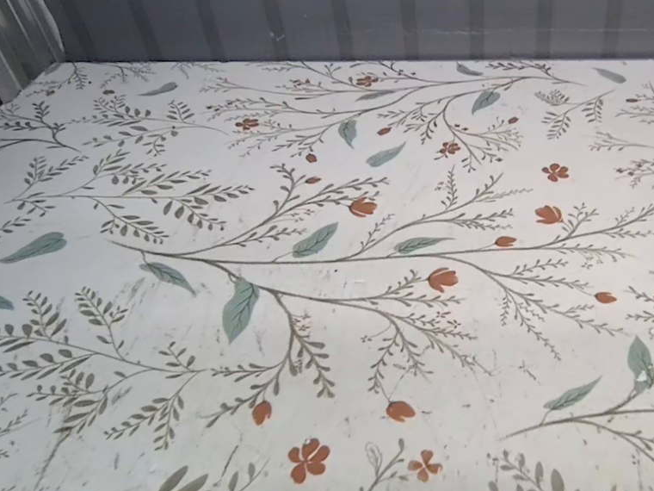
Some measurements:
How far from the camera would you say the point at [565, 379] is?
About 22.7 centimeters
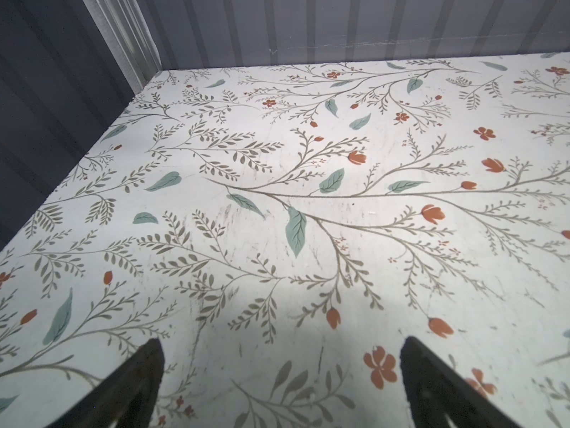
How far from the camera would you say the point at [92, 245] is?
About 18.5 centimeters
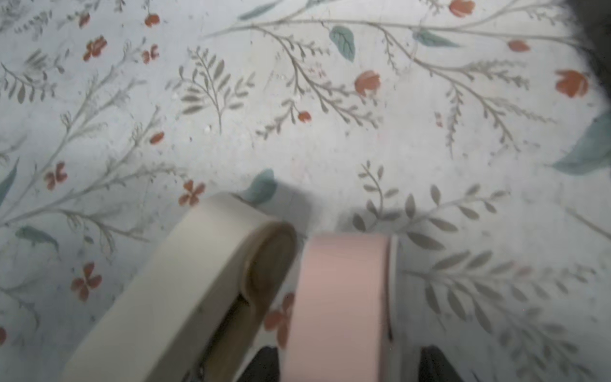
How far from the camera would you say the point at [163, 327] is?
About 9.0 centimeters
